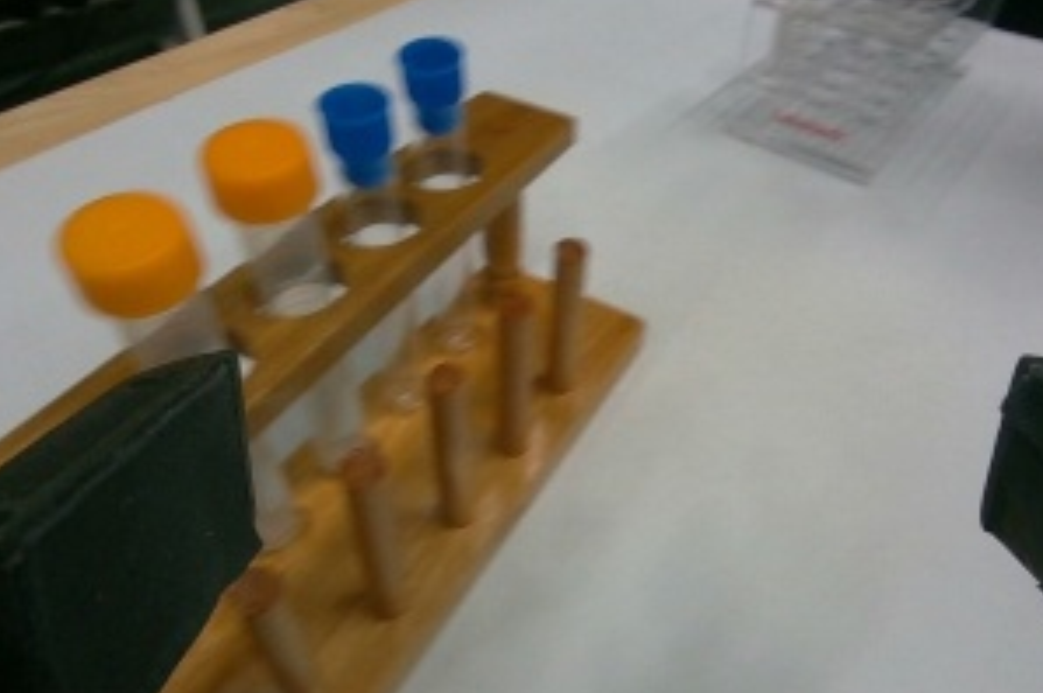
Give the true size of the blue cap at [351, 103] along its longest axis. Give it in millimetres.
My estimate is 22 mm.
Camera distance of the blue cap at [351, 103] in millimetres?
I'd say 165 mm.
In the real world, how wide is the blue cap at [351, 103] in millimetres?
Around 13 mm across.
